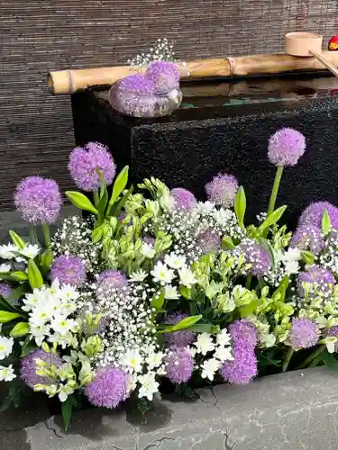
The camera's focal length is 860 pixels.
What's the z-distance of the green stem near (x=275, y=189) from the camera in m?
2.15 m
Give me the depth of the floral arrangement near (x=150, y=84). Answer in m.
2.17 m
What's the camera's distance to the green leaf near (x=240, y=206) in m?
2.10 m
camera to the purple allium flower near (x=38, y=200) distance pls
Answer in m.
1.92 m
